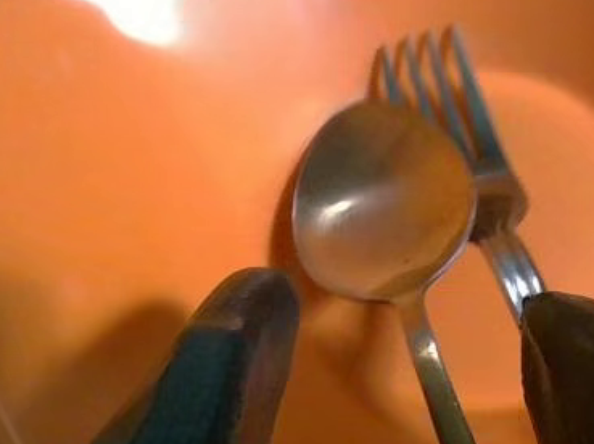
Operator: dist pixel <564, 285> to the fork at <459, 108>?
a) 17.2 inches
b) 2.1 inches
c) 4.2 inches
d) 8.5 inches
Robot: b
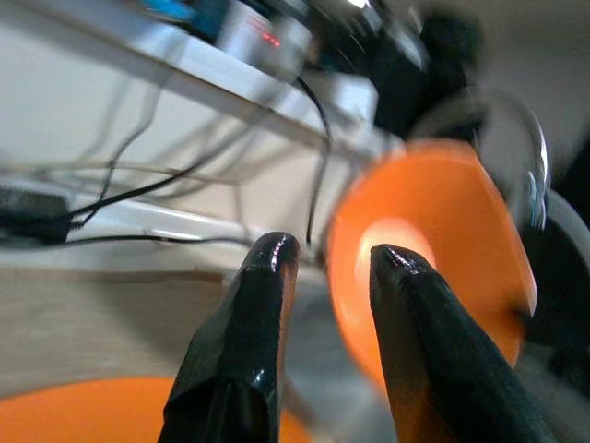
Operator: dist pixel <457, 199> to the bowl at <429, 249>?
a) 1.6 inches
b) 0.8 inches
Robot: a
